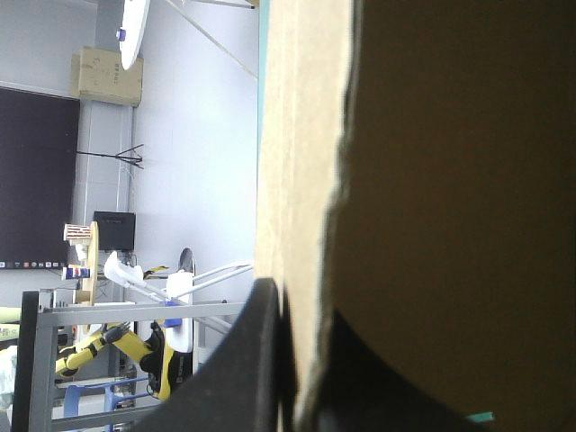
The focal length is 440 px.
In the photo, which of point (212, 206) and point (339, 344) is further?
point (212, 206)

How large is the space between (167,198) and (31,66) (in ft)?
6.94

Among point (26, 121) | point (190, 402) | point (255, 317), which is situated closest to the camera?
point (190, 402)

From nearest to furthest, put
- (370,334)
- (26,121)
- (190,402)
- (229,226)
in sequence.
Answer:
(190,402) < (370,334) < (229,226) < (26,121)

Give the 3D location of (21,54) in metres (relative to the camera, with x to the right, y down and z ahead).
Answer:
(-2.479, -1.317, 4.239)

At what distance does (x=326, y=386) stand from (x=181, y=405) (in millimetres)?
22

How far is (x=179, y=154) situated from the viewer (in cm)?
328.8

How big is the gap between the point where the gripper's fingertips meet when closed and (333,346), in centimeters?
3.9

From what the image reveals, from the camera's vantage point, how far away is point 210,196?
2.78 meters

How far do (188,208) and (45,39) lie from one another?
2.63 metres

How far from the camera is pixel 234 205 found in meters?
2.49

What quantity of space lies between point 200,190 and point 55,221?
1958 millimetres

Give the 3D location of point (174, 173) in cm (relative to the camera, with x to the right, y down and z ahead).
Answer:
(-83.2, -15.7, 336.5)

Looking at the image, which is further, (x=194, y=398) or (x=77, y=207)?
(x=77, y=207)

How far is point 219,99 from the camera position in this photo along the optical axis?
9.143 feet

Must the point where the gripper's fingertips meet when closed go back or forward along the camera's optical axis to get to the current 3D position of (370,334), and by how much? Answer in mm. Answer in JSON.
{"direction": "forward", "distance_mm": 40}

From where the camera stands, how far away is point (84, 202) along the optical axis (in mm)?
4194

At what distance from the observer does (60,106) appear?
426.0 cm

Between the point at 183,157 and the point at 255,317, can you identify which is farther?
the point at 183,157

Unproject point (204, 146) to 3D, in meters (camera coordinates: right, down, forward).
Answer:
(-0.522, -0.313, 2.918)

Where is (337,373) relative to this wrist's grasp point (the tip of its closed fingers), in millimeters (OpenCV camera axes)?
(7, -2, -47)

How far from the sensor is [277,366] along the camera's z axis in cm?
8.2

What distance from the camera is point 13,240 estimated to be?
3.94 metres

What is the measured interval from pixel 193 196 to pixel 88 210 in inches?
68.17

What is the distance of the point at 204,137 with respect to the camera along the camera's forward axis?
2930 millimetres

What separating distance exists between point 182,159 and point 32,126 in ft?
6.03
